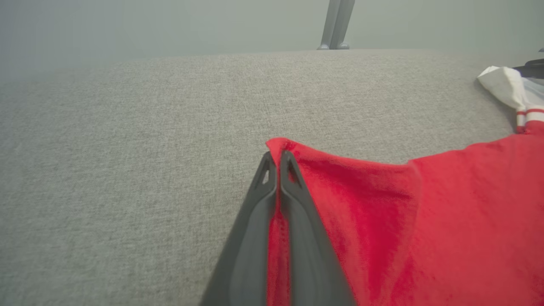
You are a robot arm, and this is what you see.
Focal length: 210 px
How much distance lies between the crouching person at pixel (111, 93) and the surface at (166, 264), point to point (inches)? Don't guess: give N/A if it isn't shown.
N/A
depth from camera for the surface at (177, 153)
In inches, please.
5.8 inches from the camera.
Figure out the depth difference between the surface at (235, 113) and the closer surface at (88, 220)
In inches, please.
Approximately 2.5 inches.
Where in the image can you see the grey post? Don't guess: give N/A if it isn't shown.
(336, 23)
